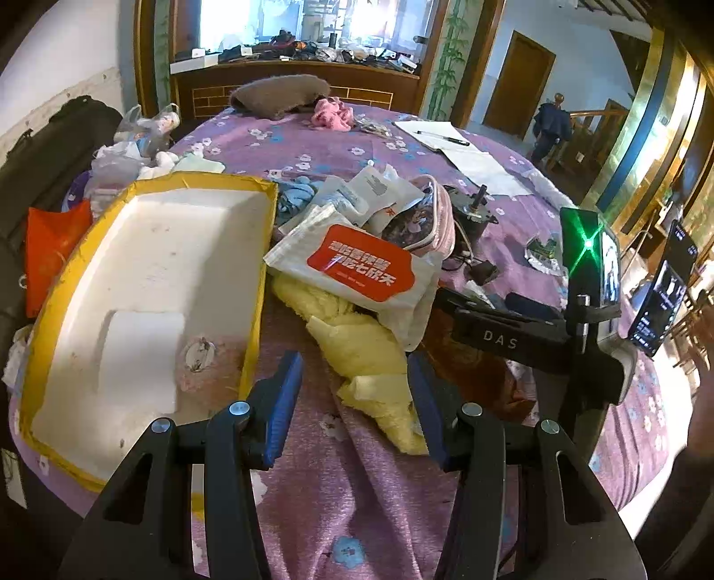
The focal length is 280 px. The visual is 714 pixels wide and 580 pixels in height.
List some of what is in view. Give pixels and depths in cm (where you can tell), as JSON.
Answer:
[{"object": "orange bag", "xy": [49, 250]}, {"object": "yellow-rimmed white foam box", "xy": [147, 286], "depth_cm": 19.6}, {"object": "red label", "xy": [357, 268], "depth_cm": 18.7}, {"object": "purple flowered tablecloth", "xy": [375, 504], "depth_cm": 13.4}, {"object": "crumpled yellow cloth", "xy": [366, 353], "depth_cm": 17.1}]

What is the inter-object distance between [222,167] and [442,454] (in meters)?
0.41

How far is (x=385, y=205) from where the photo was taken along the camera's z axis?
0.27m

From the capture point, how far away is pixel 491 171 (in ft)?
1.65

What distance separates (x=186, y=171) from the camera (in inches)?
9.32

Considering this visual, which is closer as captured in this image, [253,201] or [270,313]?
[270,313]

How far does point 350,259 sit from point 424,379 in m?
0.11

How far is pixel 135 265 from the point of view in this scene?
0.20 meters

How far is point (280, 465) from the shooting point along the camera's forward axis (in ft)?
0.49

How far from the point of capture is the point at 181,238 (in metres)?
0.24

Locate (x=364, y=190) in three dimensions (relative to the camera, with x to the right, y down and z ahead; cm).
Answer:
(1.2, -11.2, 28.9)

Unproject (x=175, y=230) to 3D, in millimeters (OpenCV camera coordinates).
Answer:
(-187, -64, 240)

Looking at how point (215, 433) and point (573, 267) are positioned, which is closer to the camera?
point (215, 433)

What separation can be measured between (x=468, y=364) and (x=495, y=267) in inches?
5.89

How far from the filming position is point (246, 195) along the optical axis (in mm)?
269

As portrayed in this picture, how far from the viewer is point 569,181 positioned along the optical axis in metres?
2.14

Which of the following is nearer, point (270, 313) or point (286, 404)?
point (286, 404)

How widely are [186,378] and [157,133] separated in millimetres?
1134
